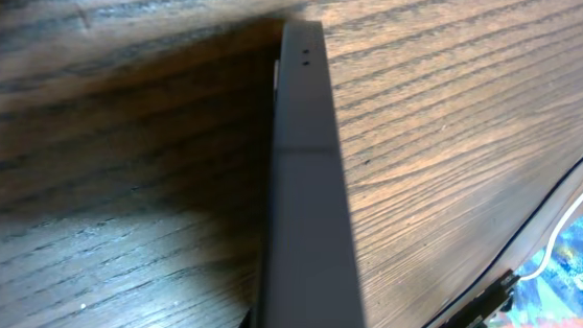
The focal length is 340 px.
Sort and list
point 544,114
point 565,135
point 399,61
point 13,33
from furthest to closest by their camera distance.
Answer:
point 565,135
point 544,114
point 399,61
point 13,33

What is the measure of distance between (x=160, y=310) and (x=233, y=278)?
24 mm

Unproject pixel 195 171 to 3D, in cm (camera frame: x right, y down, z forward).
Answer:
(-2.3, 0.2, 8.2)

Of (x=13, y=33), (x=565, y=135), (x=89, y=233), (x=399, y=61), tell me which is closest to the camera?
(x=13, y=33)

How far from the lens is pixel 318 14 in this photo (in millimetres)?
77

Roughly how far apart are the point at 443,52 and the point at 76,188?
110 mm

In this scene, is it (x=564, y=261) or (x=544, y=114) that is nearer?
(x=544, y=114)

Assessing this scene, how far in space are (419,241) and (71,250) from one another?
0.180 metres

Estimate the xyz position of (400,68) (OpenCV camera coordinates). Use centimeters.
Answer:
(3.3, -2.9, 10.3)

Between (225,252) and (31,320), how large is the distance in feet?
0.157

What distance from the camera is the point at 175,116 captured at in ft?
0.235

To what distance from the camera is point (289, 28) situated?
0.072 m

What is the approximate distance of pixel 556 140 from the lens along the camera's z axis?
0.823 feet

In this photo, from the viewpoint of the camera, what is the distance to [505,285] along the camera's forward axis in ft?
1.728

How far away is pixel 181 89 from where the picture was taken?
0.069 m

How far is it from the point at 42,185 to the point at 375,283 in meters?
0.180

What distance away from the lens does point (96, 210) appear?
7.4 cm

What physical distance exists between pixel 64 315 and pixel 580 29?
0.777 ft

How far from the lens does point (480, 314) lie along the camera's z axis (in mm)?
477

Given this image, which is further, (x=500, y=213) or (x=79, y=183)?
(x=500, y=213)

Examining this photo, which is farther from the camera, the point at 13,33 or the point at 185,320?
the point at 185,320

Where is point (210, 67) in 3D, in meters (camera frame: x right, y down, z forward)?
(-0.016, -0.020, 0.070)

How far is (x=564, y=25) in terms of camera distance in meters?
0.149
